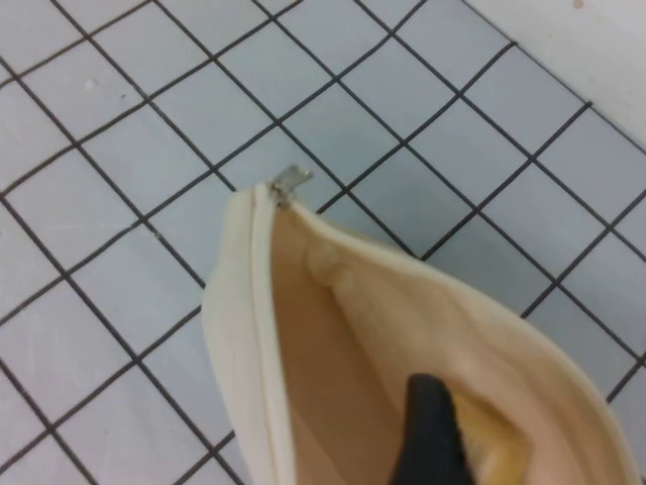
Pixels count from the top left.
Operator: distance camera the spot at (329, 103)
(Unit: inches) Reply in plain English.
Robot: The estimated depth of the spot at (329, 103) from the camera is 14.0 inches.
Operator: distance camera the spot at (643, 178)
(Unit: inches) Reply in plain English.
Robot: The estimated depth of the spot at (643, 178) from the camera is 14.2 inches.
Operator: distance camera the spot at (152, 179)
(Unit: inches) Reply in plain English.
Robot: The estimated depth of the spot at (152, 179) from the camera is 12.4 inches.
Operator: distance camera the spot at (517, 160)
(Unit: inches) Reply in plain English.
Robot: The estimated depth of the spot at (517, 160) from the camera is 13.9 inches.
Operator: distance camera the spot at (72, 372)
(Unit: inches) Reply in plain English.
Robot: The estimated depth of the spot at (72, 372) from the camera is 11.0 inches.
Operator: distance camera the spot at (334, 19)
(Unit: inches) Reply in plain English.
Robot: The estimated depth of the spot at (334, 19) from the camera is 14.7 inches.
